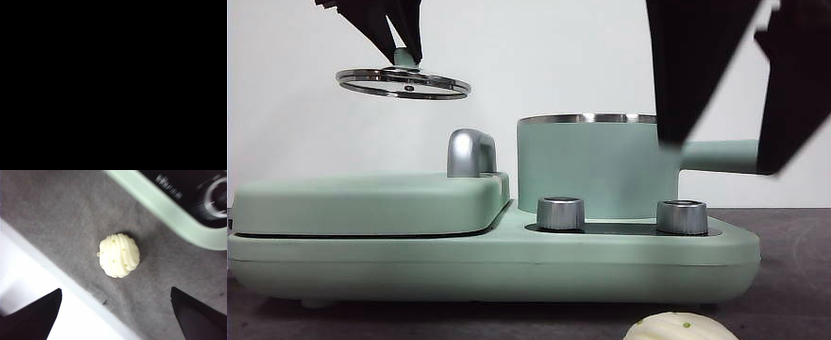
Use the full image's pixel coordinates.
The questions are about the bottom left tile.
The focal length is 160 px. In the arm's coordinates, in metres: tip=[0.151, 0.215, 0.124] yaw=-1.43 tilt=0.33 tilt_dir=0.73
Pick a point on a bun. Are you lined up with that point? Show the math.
Bun: pixel (119, 255)
Going straight down, the gripper lands at: (128, 272)
Gap right in the image ≈ -0.010 m
Gap up in the image ≈ 0.022 m
Image right, in the arm's axes = (cos(yaw), sin(yaw)) = (cos(-1.43), sin(-1.43)) = (0.140, -0.990)
Image up, in the arm's axes = (-sin(yaw), cos(yaw)) = (0.990, 0.140)
Move = gap right × image right + gap up × image up = -0.010 × (0.140, -0.990) + 0.022 × (0.990, 0.140) = (0.020, 0.013) m
Target = tip + move = (0.151, 0.215) + (0.020, 0.013) = (0.171, 0.228) m
Distance to move = √(0.020² + 0.013²) = 0.024 m
Lined up (within 0.02 m)? 0.024 ≥ 0.02, so no
